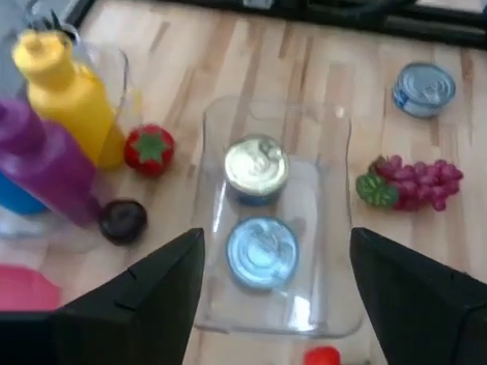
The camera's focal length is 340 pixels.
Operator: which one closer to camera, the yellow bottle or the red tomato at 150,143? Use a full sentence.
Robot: Of the yellow bottle and the red tomato at 150,143, the lower depth value goes to the yellow bottle.
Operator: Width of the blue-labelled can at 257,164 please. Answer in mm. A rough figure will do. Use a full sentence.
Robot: To grasp the blue-labelled can at 257,164, the gripper must open about 81 mm.
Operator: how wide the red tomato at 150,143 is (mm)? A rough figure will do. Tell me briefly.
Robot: The red tomato at 150,143 measures 59 mm across.
